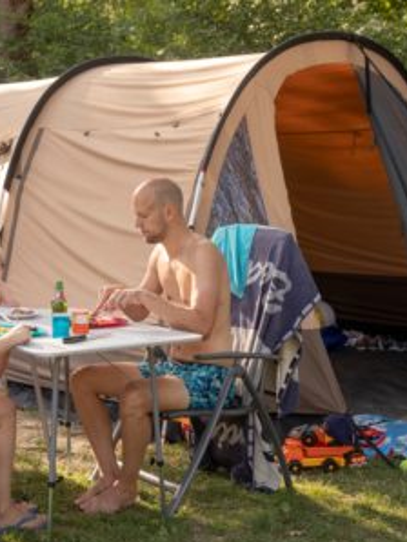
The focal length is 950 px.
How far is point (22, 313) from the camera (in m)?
3.793
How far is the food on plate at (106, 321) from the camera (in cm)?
355.0
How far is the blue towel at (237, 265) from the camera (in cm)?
401.2
